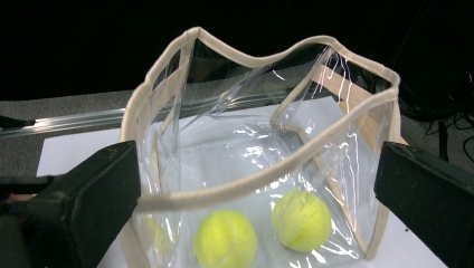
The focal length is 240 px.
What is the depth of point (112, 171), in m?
0.069
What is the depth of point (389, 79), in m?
0.277
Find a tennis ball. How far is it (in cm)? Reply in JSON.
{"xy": [300, 213], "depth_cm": 27.0}
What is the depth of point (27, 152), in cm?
112.6
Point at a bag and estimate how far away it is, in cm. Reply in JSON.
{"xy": [252, 128], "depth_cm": 40.3}
